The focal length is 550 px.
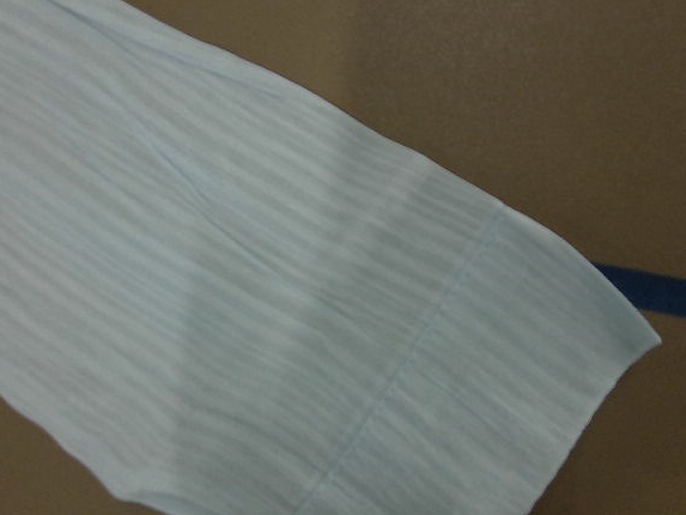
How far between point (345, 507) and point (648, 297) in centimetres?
9.9

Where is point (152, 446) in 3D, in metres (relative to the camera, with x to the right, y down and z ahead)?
(-0.054, 0.054, 0.160)

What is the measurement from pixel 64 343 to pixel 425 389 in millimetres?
104

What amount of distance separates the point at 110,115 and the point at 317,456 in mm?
113

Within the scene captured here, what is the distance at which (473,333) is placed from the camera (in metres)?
0.150

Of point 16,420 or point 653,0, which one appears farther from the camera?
point 16,420

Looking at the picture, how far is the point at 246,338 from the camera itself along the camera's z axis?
0.513 feet

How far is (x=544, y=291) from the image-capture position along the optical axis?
0.146 m

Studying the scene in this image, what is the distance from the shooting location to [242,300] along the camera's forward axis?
15.6cm

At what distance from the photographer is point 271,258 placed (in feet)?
0.509

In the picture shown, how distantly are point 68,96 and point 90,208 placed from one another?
0.109ft

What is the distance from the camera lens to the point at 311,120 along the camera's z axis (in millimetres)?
153

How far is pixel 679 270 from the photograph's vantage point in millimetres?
143

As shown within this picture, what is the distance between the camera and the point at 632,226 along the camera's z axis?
0.473 feet

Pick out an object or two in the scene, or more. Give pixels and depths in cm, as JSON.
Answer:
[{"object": "cuff", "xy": [502, 361], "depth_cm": 14.9}]

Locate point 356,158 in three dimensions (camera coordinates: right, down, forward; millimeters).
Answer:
(4, -27, 152)
